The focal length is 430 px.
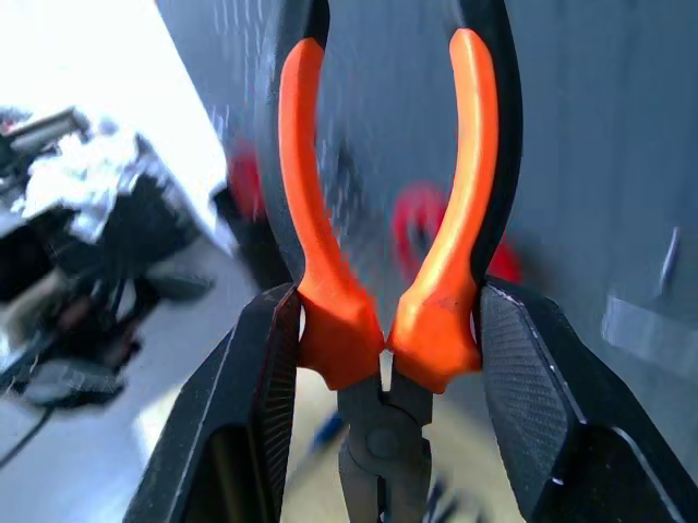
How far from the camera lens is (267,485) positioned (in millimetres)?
63

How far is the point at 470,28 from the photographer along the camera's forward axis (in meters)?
0.085

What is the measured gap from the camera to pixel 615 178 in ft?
0.699

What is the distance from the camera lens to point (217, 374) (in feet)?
0.218

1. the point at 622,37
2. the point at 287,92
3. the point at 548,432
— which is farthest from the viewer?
the point at 622,37

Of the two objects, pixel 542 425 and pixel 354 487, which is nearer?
pixel 542 425

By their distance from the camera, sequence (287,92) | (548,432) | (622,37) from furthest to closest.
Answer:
(622,37) > (287,92) > (548,432)

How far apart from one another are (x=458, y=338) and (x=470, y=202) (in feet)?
0.092

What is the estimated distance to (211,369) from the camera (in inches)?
2.71

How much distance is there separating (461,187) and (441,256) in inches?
0.58

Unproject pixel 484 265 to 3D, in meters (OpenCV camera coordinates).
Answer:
(0.029, 0.001, 0.089)

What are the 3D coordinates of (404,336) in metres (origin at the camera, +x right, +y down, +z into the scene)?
(0.012, 0.016, 0.090)

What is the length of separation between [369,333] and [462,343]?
20 mm

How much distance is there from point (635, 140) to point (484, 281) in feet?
0.520

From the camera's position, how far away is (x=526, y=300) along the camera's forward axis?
0.259 ft

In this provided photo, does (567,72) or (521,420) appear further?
(567,72)

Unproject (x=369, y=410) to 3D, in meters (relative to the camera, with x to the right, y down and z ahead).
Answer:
(0.005, 0.033, 0.095)

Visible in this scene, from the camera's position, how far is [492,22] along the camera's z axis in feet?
0.278

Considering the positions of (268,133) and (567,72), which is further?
(567,72)

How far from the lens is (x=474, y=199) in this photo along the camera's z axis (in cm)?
8.6

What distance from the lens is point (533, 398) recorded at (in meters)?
0.067

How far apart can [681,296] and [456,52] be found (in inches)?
8.50

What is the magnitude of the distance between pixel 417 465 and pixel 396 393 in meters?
0.020
